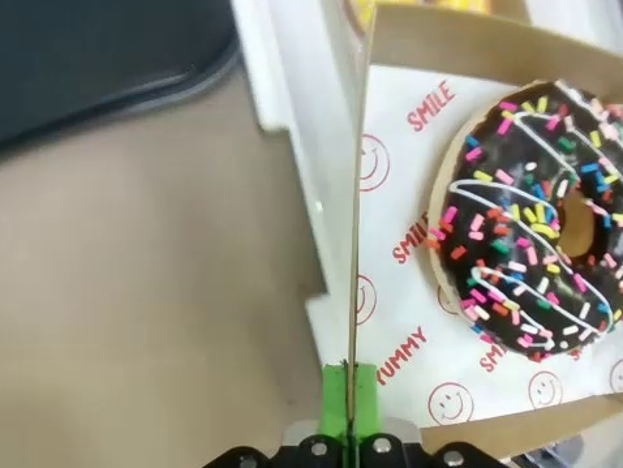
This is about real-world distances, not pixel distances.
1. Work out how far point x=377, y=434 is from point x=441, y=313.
6.8 cm
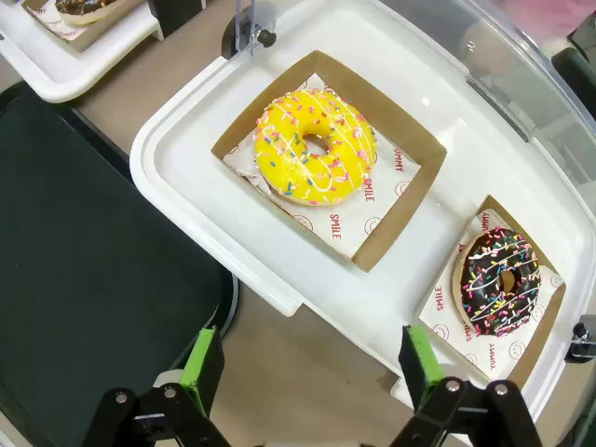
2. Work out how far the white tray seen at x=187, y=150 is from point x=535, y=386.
33.2 cm
